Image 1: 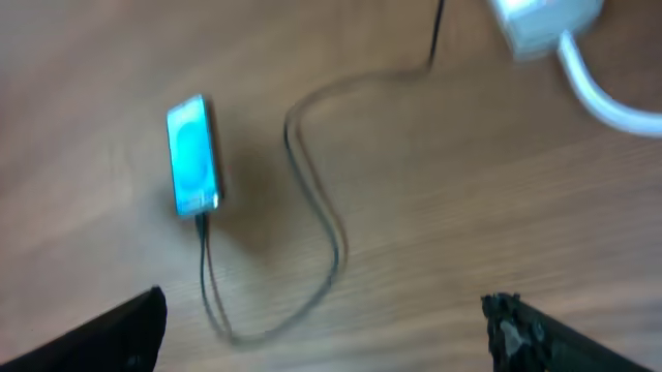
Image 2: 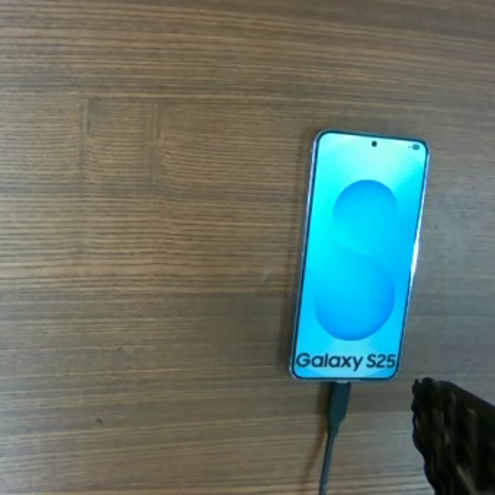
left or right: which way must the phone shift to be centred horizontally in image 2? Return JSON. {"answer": "left"}
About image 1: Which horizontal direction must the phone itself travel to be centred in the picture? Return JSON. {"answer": "right"}
